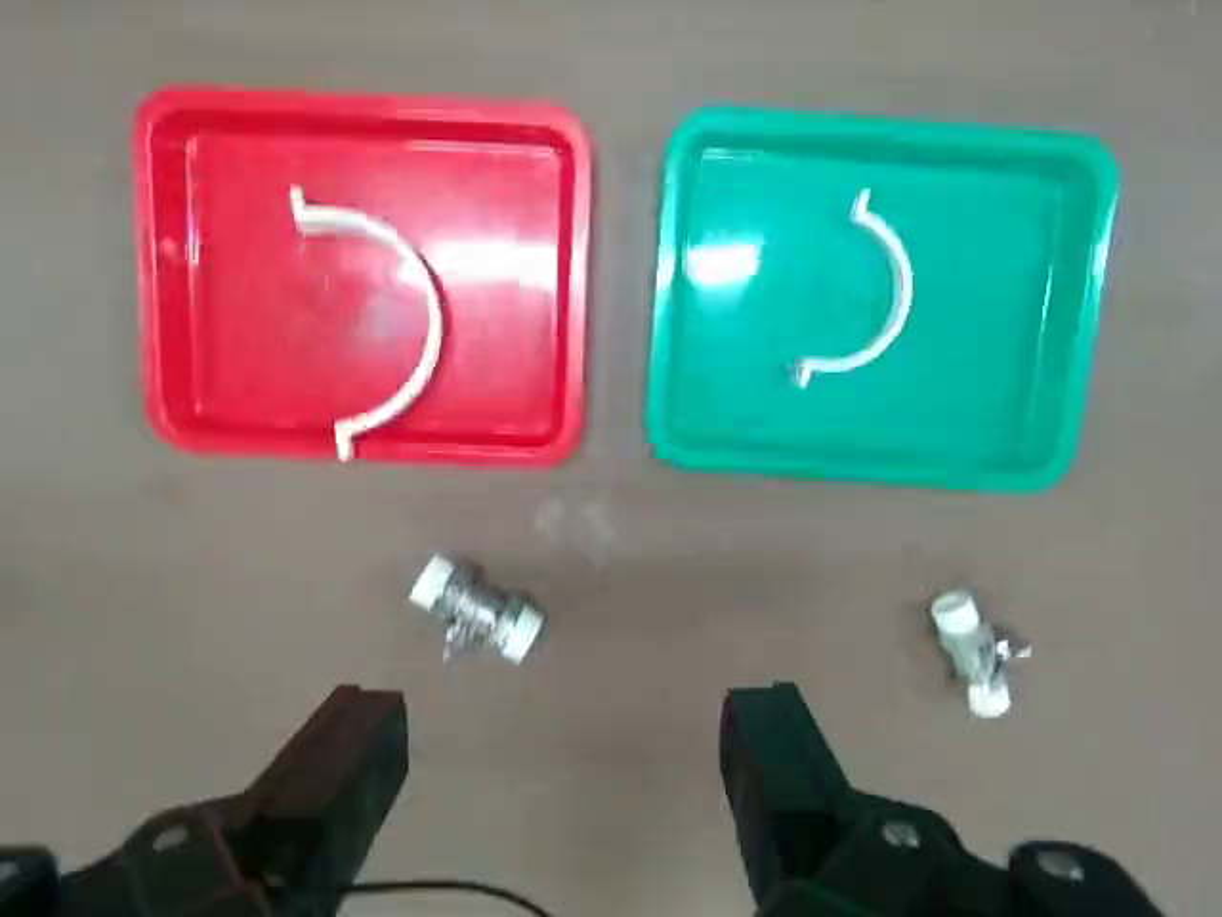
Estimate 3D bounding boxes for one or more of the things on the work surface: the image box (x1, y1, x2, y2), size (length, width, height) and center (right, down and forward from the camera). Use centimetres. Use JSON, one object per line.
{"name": "green plastic tray", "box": [645, 109, 1119, 491], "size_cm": [33.0, 26.4, 2.6], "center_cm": [19.9, -11.5, 56.0]}
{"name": "red plastic tray", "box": [134, 88, 592, 464], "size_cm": [33.0, 26.2, 2.3], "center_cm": [-18.5, -13.2, 56.0]}
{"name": "metal valve", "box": [930, 590, 1031, 718], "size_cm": [10.9, 5.9, 3.9], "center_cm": [30.1, 15.5, 59.2]}
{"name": "metal valve", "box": [409, 556, 544, 665], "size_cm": [10.3, 7.6, 3.0], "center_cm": [-11.2, 12.8, 59.5]}

